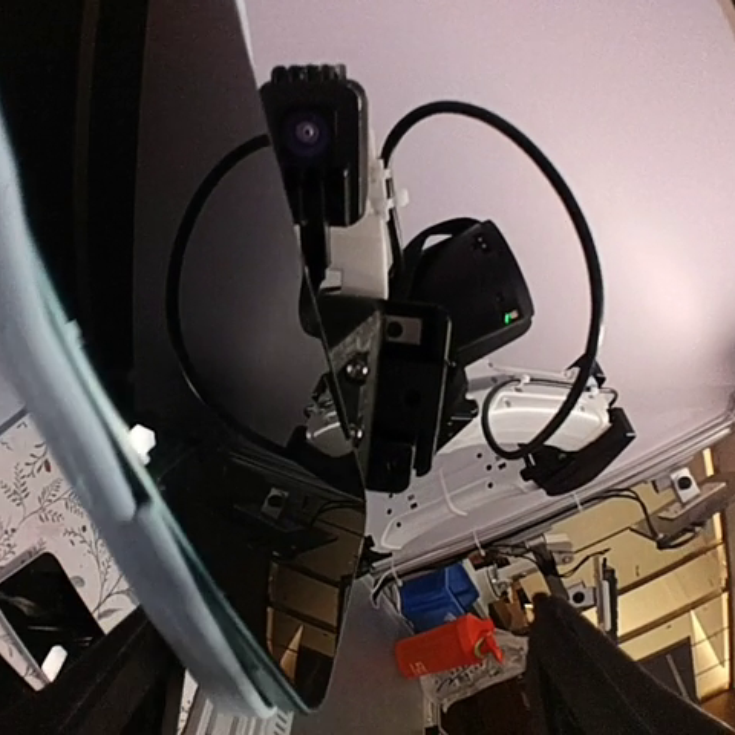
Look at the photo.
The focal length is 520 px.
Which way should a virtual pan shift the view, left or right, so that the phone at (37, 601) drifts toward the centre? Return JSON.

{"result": "left"}

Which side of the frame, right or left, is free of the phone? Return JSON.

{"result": "right"}

